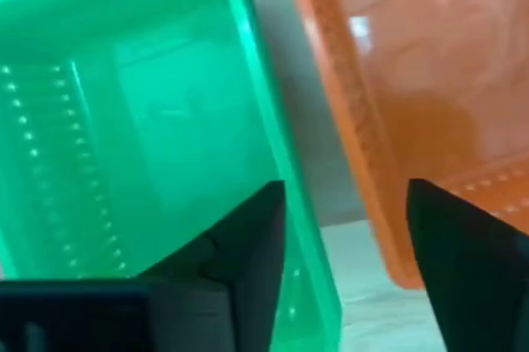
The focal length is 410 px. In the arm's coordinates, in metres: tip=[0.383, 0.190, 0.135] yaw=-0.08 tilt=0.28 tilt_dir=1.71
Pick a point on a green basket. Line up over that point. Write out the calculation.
Green basket: at (98, 65)
Going straight down, the gripper lands at: (344, 182)
Gap right in the image: about -0.120 m
Gap up in the image: about 0.044 m
Image right, in the arm's axes = (cos(yaw), sin(yaw)) = (cos(-0.08), sin(-0.08)) = (0.997, -0.080)
Image up, in the arm's axes = (-sin(yaw), cos(yaw)) = (0.080, 0.997)
Move = gap right * image right + gap up * image up = -0.120 * (0.997, -0.080) + 0.044 * (0.080, 0.997) = (-0.116, 0.053) m
Goal = tip + move = (0.383, 0.190) + (-0.116, 0.053) = (0.267, 0.243) m
Length of the move = sqrt((-0.116)^2 + 0.053^2) = 0.128 m
Already lined up (within 0.02 m)? 0.128 >= 0.02, so no
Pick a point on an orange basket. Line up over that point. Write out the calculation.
Orange basket: at (502, 9)
Going straight down, the gripper lands at: (344, 182)
Gap right in the image: about 0.069 m
Gap up in the image: about 0.064 m
Image right, in the arm's axes = (cos(yaw), sin(yaw)) = (cos(-0.08), sin(-0.08)) = (0.997, -0.080)
Image up, in the arm's axes = (-sin(yaw), cos(yaw)) = (0.080, 0.997)
Move = gap right * image right + gap up * image up = 0.069 * (0.997, -0.080) + 0.064 * (0.080, 0.997) = (0.074, 0.058) m
Goal = tip + move = (0.383, 0.190) + (0.074, 0.058) = (0.457, 0.248) m
Length of the move = sqrt(0.074^2 + 0.058^2) = 0.094 m
Already lined up (within 0.02 m)? 0.094 >= 0.02, so no
